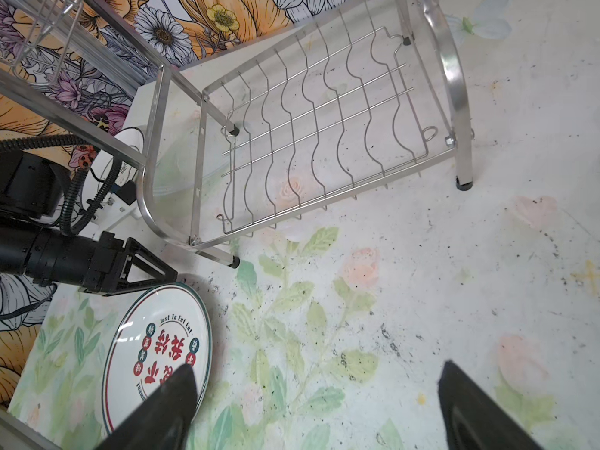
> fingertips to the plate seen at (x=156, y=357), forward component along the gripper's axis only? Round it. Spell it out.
twenty-one centimetres
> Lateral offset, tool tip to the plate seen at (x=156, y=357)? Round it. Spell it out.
left twenty-three centimetres
